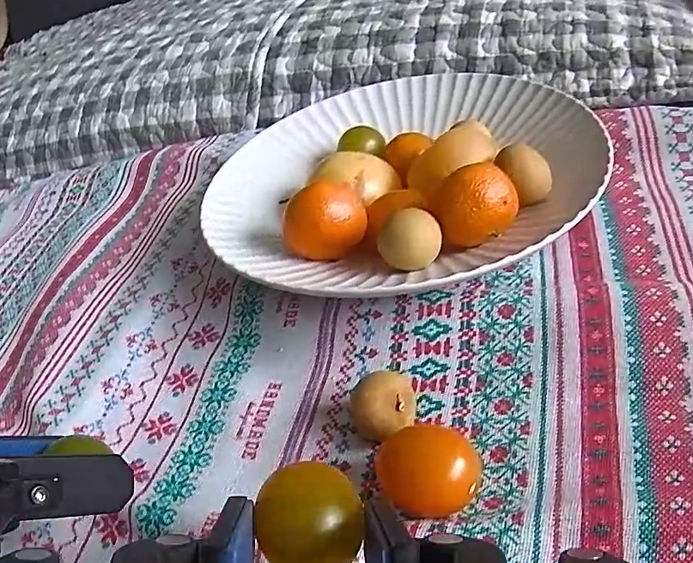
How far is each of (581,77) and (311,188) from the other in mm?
209

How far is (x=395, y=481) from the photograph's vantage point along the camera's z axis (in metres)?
0.20

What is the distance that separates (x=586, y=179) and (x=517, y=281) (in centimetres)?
5.8

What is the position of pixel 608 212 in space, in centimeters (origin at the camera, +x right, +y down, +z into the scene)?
(13.3, -3.8, 30.6)

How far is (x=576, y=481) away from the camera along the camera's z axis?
0.20 meters

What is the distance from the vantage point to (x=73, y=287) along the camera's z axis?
363mm

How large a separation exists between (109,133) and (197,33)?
0.12 metres

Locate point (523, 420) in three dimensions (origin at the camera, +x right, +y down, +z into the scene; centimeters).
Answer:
(6.6, 5.0, 22.7)

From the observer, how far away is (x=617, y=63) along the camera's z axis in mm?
369

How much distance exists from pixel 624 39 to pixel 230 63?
0.948ft

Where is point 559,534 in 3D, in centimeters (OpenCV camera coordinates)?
(6.8, 7.7, 18.1)

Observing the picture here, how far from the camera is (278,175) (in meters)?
0.37

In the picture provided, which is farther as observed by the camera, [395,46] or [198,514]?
[395,46]

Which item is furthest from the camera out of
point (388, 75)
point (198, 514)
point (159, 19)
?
point (159, 19)

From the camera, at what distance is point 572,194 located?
0.27 metres

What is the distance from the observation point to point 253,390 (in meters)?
0.27

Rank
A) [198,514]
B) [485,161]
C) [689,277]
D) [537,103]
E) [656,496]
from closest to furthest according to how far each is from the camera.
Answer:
[656,496] → [198,514] → [689,277] → [485,161] → [537,103]

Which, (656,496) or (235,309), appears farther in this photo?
(235,309)

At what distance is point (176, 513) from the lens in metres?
0.22

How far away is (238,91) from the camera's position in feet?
1.53

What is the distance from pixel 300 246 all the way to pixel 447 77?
17.4 centimetres

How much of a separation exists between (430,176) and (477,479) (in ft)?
0.50
